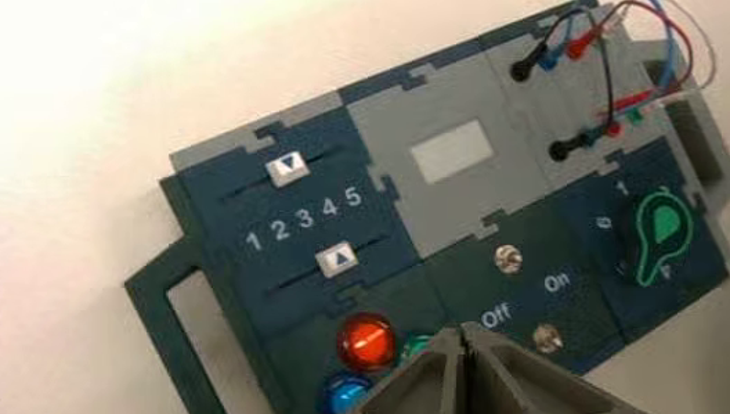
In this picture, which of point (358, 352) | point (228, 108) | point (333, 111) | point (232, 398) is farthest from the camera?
point (228, 108)

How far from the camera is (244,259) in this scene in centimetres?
32.7

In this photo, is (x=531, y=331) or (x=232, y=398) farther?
(x=232, y=398)

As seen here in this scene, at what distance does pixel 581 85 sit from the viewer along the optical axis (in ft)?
1.293

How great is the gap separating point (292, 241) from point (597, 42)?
247 millimetres

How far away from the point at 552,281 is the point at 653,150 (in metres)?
0.123

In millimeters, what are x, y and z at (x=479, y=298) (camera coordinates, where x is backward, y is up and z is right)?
(-351, -55, 69)

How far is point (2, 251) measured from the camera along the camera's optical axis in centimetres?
38.4

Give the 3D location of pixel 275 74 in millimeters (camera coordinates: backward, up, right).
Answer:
(-443, 94, -62)

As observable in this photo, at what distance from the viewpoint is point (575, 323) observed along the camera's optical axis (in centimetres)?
36.2

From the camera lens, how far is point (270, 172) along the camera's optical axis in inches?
13.11

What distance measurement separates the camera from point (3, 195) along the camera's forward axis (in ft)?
1.282

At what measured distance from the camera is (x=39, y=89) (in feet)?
1.337

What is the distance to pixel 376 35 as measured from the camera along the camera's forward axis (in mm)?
466

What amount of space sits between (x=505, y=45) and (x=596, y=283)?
0.539 ft

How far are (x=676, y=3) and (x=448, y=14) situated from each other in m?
0.230

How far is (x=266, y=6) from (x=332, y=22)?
4.9 cm

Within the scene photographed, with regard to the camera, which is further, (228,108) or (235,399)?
(228,108)

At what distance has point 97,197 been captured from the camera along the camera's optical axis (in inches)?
15.83

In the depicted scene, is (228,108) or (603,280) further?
(228,108)

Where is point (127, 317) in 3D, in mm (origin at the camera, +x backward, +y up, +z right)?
(-391, -71, -149)

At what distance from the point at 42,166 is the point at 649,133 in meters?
0.398

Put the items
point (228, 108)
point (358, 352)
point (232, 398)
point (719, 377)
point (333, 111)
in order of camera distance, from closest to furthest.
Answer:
point (358, 352), point (333, 111), point (232, 398), point (228, 108), point (719, 377)
